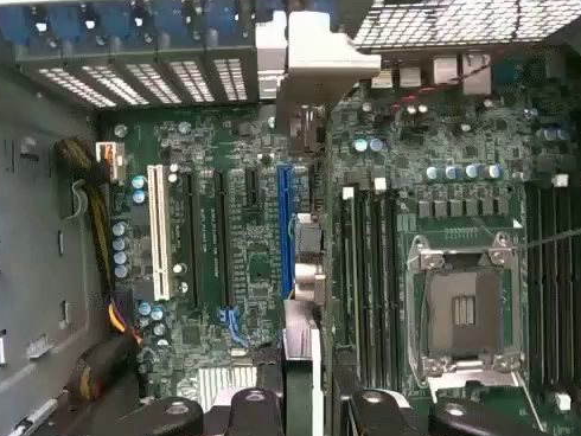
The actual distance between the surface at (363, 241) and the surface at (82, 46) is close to 7.7in.
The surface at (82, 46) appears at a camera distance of 7.6in.
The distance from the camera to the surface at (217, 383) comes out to 12.0in.
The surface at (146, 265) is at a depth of 12.0in.
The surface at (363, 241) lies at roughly 12.0in from the camera.
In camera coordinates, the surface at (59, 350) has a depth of 9.4in.
